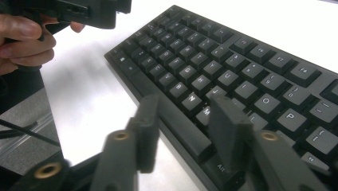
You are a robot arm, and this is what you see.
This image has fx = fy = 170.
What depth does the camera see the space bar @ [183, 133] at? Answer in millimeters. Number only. 136
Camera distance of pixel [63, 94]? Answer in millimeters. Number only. 236
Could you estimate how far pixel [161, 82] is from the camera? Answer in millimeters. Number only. 172
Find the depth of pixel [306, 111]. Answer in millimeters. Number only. 118
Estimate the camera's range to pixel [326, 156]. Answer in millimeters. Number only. 101
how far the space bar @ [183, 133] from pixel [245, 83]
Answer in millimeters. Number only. 65
